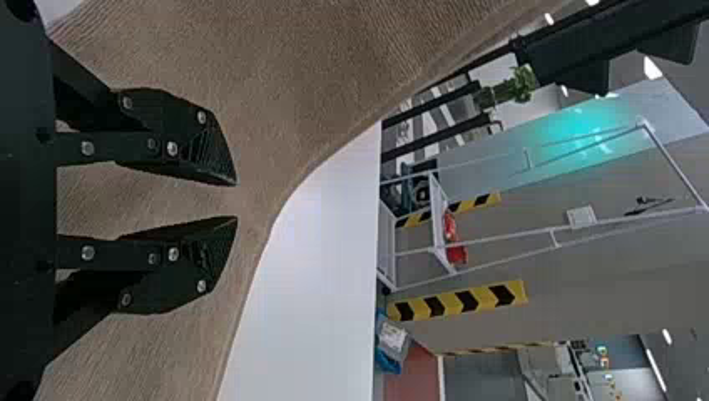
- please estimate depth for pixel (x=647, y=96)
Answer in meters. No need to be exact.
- approximately 2.20 meters
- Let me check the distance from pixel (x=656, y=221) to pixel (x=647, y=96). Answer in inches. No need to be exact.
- approximately 40 inches
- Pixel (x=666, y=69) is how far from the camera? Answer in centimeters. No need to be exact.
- approximately 446 centimeters
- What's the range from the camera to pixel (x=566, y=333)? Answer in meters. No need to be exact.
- approximately 2.19 meters
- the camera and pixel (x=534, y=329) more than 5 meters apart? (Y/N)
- N
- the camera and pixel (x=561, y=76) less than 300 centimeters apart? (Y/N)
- Y
